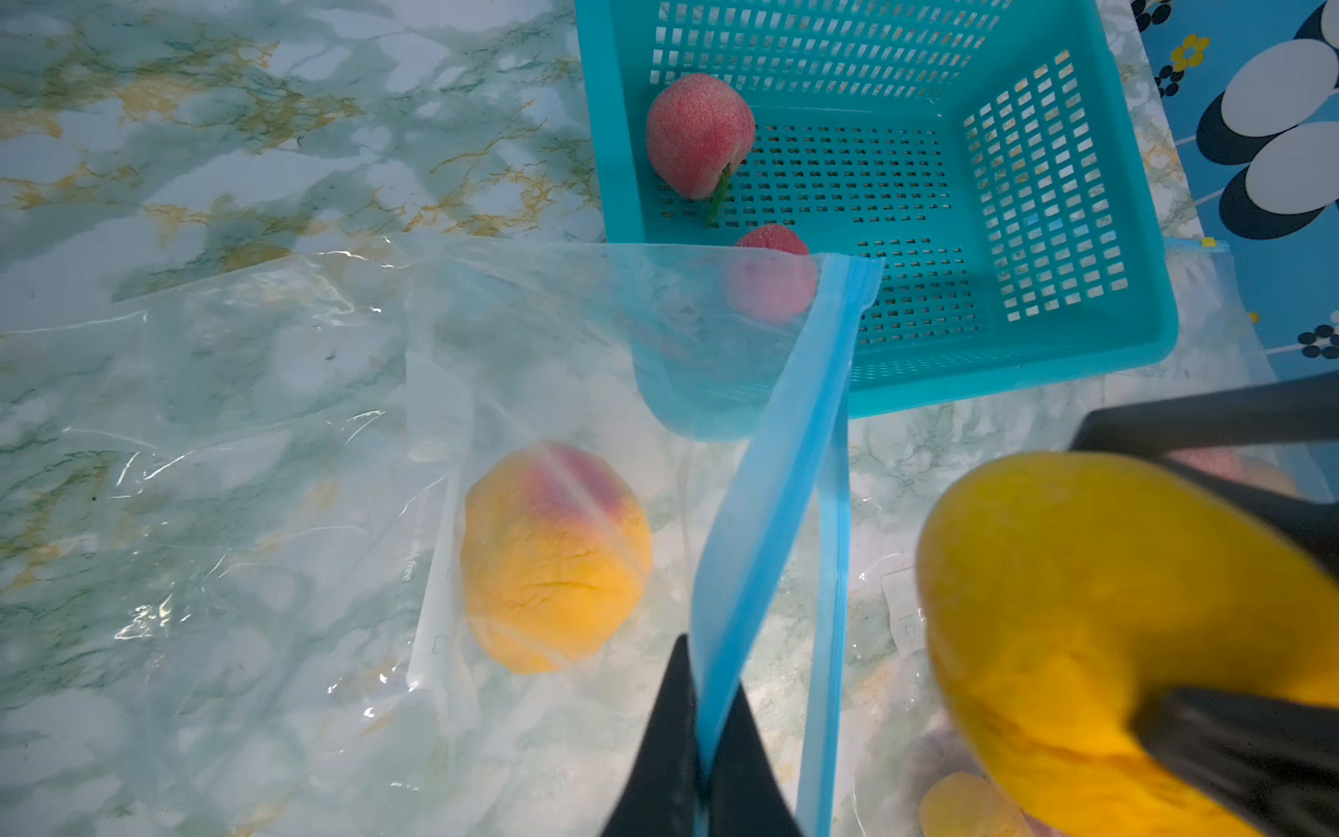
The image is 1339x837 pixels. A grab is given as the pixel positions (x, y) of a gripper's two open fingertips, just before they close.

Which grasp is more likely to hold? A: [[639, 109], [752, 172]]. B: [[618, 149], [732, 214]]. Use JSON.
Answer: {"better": "A", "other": "slips"}

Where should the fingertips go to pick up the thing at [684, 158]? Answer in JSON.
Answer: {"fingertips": [[631, 119], [758, 163]]}

